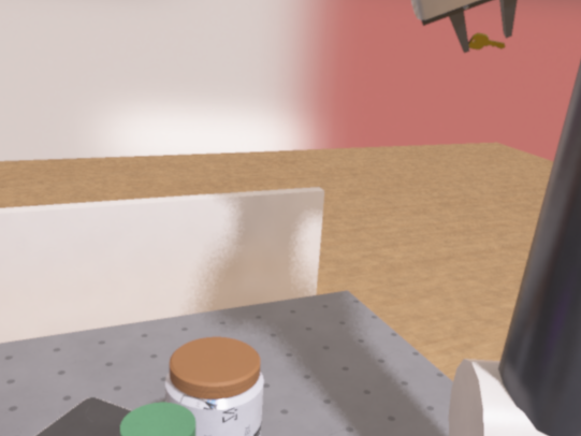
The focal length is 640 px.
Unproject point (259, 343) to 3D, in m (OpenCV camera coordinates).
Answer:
(-0.038, 0.152, 0.777)

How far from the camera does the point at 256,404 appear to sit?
1.641ft

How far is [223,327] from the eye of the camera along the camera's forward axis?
809 millimetres

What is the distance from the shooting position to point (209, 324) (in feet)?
2.67

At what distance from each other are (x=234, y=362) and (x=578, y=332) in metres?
0.26

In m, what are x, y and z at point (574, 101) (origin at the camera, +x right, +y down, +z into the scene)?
(0.150, -0.061, 0.332)

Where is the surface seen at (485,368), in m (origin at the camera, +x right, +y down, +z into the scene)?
(0.132, 0.102, 0.425)

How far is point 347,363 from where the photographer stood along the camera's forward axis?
0.74 meters

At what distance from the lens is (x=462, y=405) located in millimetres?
448

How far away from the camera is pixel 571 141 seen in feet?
1.08

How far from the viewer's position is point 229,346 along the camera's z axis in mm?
525

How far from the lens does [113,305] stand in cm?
91.7

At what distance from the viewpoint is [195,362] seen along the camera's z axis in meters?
0.50
